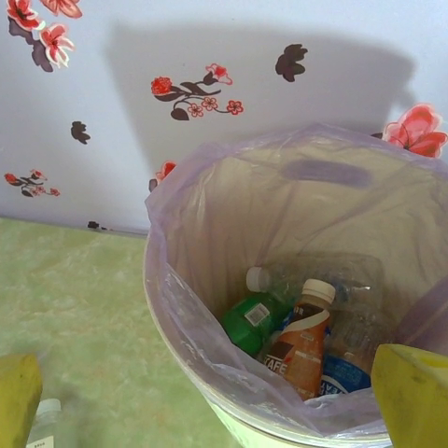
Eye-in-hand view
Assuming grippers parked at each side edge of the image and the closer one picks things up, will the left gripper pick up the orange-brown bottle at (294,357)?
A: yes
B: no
B
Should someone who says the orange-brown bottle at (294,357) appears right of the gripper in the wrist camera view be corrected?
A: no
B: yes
A
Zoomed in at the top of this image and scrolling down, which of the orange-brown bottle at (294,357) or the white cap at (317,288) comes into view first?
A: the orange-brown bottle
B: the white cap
B
